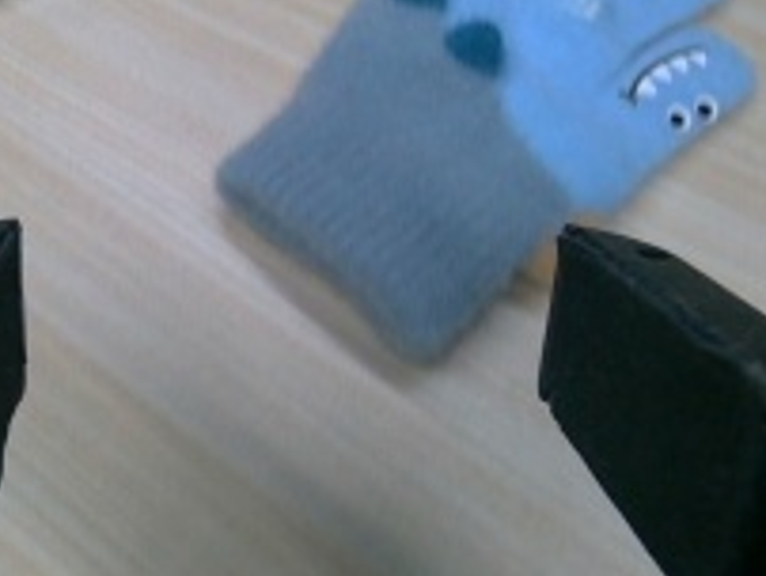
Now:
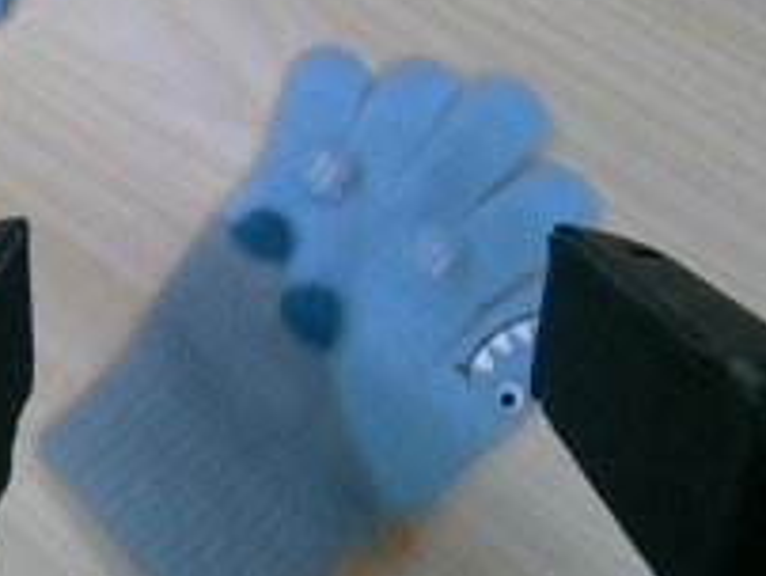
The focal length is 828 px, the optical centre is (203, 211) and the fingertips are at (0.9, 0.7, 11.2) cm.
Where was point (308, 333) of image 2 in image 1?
[477, 62]
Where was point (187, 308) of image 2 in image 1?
[354, 54]
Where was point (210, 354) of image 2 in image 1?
[380, 88]
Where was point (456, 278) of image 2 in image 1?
[608, 22]
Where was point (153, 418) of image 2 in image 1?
[334, 137]
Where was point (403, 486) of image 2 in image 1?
[589, 189]
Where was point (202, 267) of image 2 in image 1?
[364, 21]
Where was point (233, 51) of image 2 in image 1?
out of view
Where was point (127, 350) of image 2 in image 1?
[300, 90]
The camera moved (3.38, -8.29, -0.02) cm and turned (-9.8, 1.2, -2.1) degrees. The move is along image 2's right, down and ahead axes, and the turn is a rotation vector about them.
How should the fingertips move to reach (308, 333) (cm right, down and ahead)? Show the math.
Same point in image 1: (477, 62)
Lens distortion: small
Corrected for the turn = (477, 62) rotated by (9.8, -1.2, 2.1) degrees = (478, -78)
Parallax in y = -78 − 333 = -411 px
Pixels from centre = -78 − 211 = -289 px
Depth = (focal length × move down − pixels from centre × move ahead) ÷ parallax = (828 × (-8.29) − (-289) × (-0.02)) ÷ (-411) = (-6864.12 − 5.78) ÷ (-411) = -6869.9 ÷ (-411) = 16.7 cm
Right of the camera = (x − centre x) × depth ÷ focal length = (308 − 203) × 16.7 ÷ 828 = 2.1 cm
Down from the camera = (y − centre y) × depth ÷ focal length = (333 − 211) × 16.7 ÷ 828 = 2.5 cm
Offset = (right, down, depth) − fingertips = (2.1, 2.5, 16.7) − (0.9, 0.7, 11.2) = (1.2, 1.8, 5.5) cm
Between the fingers? no
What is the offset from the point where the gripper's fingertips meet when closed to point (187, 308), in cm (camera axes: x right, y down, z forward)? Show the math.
Same point in image 1: (354, 54)
Lens distortion: small
Corrected for the turn = (354, 54) rotated by (9.8, -1.2, 2.1) degrees = (352, -93)
Parallax in y = -93 − 308 = -401 px
Pixels from centre = -93 − 211 = -304 px
Depth = (focal length × move down − pixels from centre × move ahead) ÷ parallax = (828 × (-8.29) − (-304) × (-0.02)) ÷ (-401) = (-6864.12 − 6.08) ÷ (-401) = -6870.2 ÷ (-401) = 17.1 cm
Right of the camera = (x − centre x) × depth ÷ focal length = (187 − 203) × 17.1 ÷ 828 = -0.3 cm
Down from the camera = (y − centre y) × depth ÷ focal length = (308 − 211) × 17.1 ÷ 828 = 2.0 cm
Offset = (right, down, depth) − fingertips = (-0.3, 2.0, 17.1) − (0.9, 0.7, 11.2) = (-1.2, 1.3, 5.9) cm
Between the fingers? no
